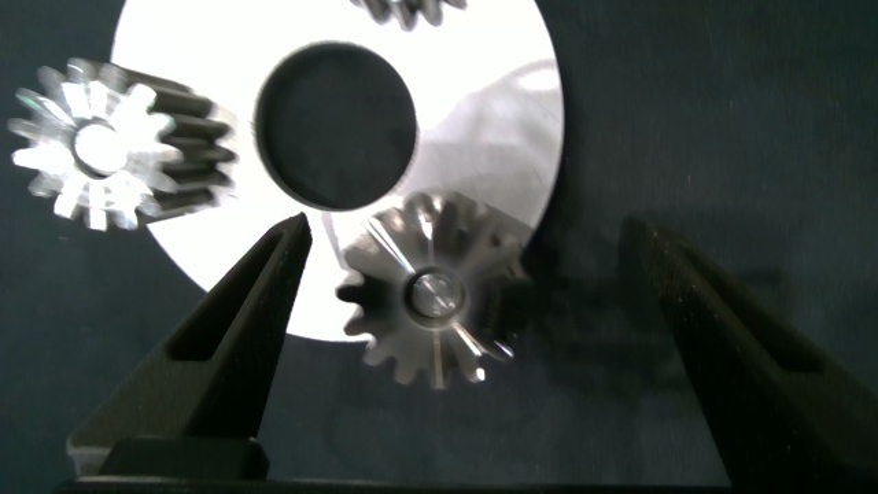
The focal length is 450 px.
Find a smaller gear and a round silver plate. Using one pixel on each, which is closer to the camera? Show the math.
Smaller gear: at (124, 153), depth: about 10.6 cm
Round silver plate: at (476, 67), depth: about 13.1 cm
Compare the depths: 10.6 < 13.1
Answer: smaller gear
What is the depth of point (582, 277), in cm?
15.1
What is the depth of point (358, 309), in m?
0.109
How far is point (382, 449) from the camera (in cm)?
16.7
